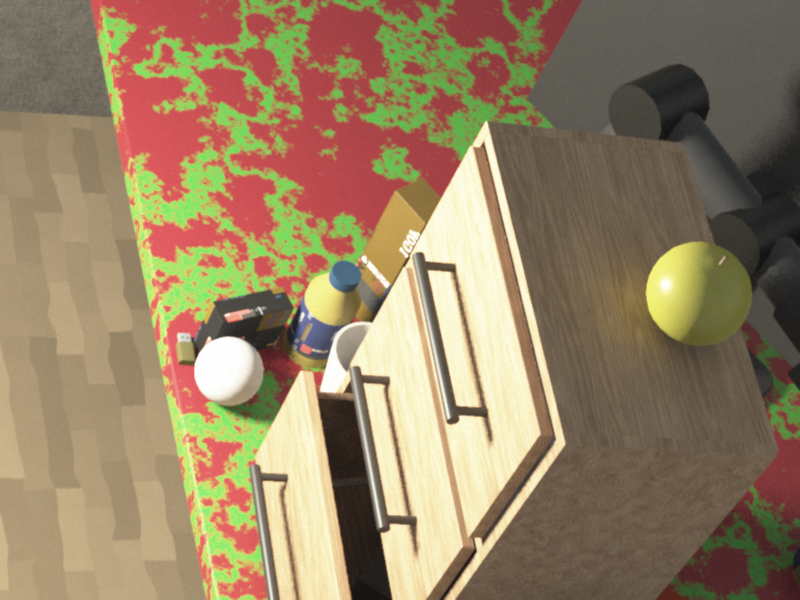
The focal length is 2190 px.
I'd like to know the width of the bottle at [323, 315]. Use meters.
About 0.05 m
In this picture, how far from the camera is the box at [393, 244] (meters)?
About 2.19 m
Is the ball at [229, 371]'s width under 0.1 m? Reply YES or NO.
YES
